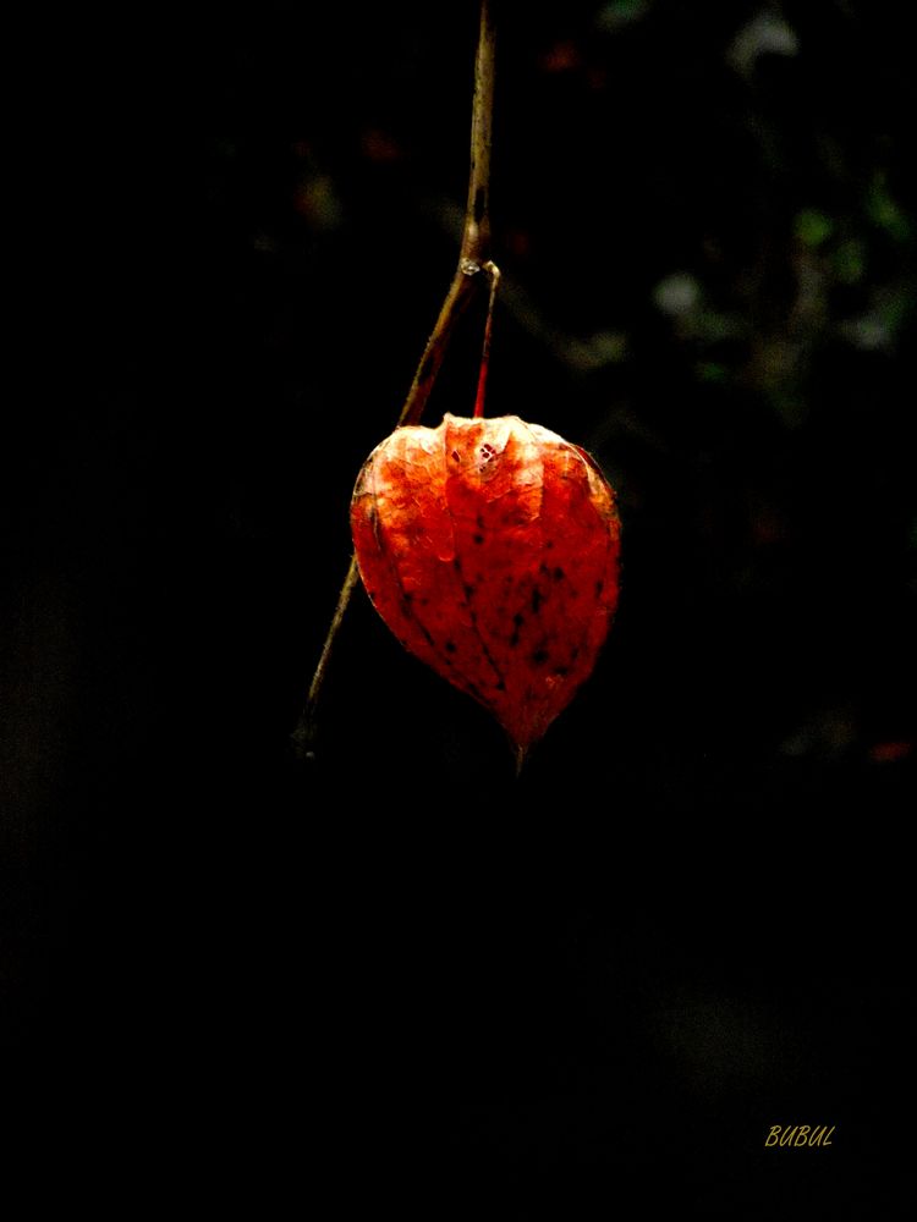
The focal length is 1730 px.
Q: Work out how far the red physalis husk seen at x=490, y=560 is from the camera's viewpoint.
A: 9.9 in
Q: What distance separates the short stem seen at x=487, y=337 from the camera?
A: 10.3 in
Q: Depth estimate for the spot at x=522, y=626, please.
A: 9.9 in
Q: Could you estimate how far the spot at x=372, y=507 is from the camera?
A: 10.0 in
Q: Is the spot at x=423, y=530 less than 20 in from the camera? Yes or no?
A: Yes
Q: If I'm looking through this camera, how far away is the spot at x=587, y=604?
A: 10.0 in
Q: Report the point-to-point distance between the short stem seen at x=487, y=337 and the spot at x=587, y=604.
A: 1.7 in
